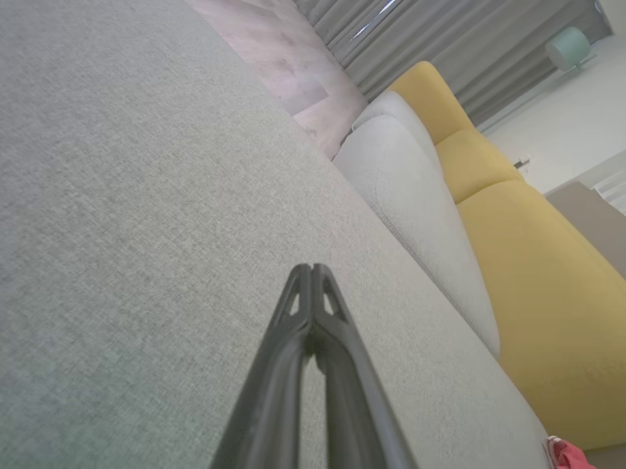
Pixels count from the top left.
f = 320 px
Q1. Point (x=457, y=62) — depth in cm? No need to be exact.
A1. 314

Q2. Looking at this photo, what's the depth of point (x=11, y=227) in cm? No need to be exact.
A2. 12

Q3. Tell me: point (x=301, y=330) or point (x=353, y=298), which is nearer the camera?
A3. point (x=301, y=330)

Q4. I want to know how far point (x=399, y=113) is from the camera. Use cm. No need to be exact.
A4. 179

